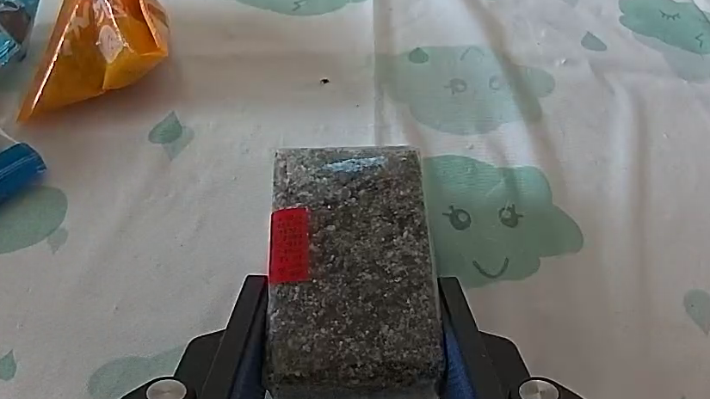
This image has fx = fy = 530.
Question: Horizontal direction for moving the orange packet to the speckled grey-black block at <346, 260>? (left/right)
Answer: right

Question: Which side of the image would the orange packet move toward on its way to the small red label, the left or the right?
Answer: right

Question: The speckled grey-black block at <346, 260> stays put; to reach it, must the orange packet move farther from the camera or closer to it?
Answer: closer

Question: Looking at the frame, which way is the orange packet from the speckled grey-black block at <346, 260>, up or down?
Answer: up

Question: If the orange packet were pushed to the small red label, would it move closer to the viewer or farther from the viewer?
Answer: closer

